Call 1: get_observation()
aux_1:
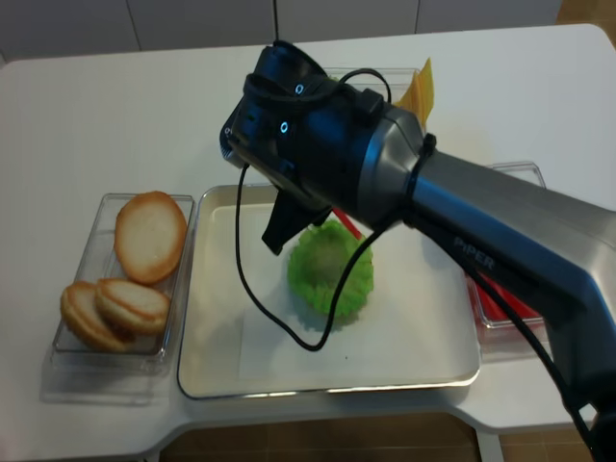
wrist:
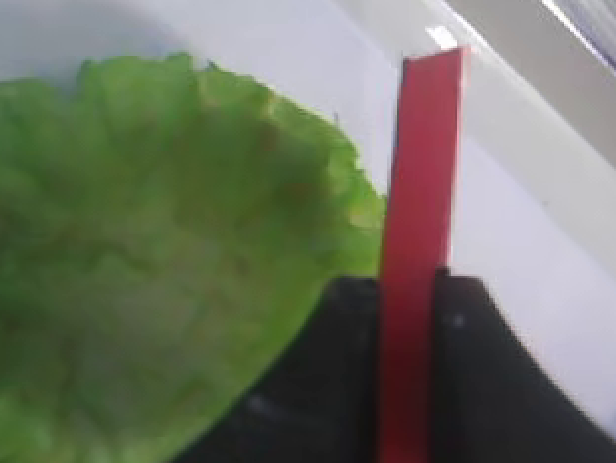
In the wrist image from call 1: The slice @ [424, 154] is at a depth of 0.124 metres.
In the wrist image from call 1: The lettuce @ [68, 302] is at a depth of 0.193 metres.
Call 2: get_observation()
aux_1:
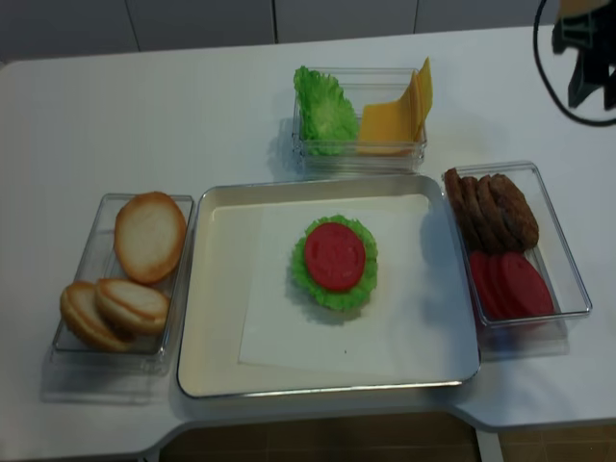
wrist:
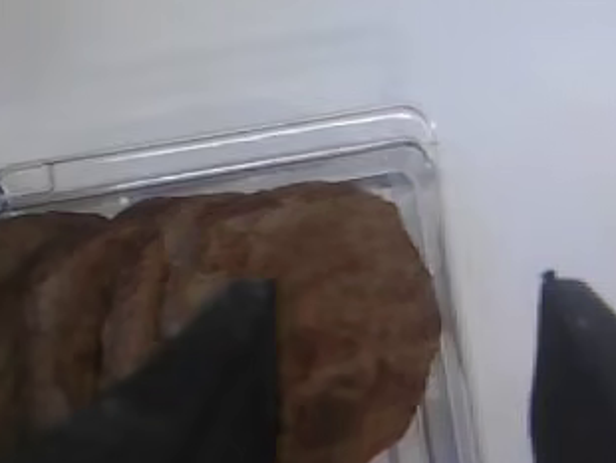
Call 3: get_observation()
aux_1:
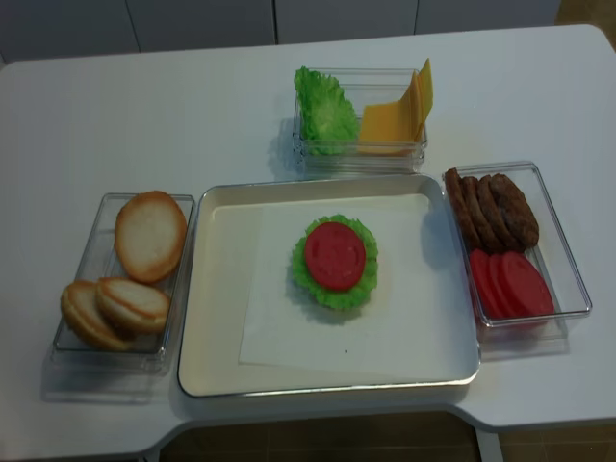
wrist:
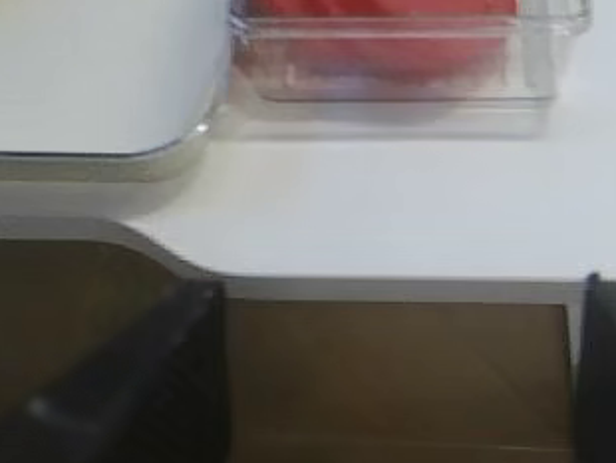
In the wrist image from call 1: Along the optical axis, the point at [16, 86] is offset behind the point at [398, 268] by 0.069 metres.
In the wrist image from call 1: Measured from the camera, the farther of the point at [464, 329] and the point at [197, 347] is the point at [197, 347].
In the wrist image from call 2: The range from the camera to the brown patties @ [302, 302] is 0.285 metres.
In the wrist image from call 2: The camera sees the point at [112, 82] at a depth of 0.338 metres.
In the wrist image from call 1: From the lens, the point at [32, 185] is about 0.188 metres away.
